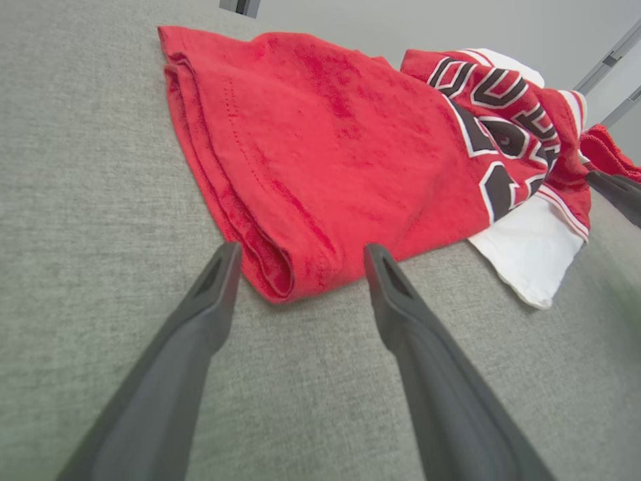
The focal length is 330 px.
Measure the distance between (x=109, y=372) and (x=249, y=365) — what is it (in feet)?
0.131

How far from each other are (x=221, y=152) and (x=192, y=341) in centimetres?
9.3

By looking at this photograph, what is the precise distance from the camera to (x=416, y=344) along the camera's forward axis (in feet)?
0.236

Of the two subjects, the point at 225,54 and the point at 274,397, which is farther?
the point at 225,54

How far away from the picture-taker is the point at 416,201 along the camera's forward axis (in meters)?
0.162

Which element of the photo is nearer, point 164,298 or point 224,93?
point 164,298

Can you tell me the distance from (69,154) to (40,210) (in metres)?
0.028

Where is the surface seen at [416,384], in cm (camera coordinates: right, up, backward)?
(2.0, -3.0, -6.9)

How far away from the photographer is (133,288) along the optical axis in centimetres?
10.5

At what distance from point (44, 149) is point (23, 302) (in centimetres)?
6.3

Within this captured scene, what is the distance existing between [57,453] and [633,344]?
0.302 m

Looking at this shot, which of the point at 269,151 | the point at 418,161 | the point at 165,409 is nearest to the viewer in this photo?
the point at 165,409

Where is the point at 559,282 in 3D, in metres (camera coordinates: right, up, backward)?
(0.151, -0.027, -0.206)

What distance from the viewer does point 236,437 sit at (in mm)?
95

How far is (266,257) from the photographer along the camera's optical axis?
12.5 cm

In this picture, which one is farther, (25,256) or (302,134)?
(302,134)

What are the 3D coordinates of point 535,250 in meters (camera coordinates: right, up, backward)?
(0.138, -0.006, -0.210)

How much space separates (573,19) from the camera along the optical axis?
766 millimetres

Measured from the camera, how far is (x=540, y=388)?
0.156 m

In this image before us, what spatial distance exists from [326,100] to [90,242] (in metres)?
0.143

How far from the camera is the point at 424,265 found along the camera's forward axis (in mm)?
168

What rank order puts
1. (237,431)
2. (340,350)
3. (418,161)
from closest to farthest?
(237,431) → (340,350) → (418,161)

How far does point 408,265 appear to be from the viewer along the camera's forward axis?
162 millimetres
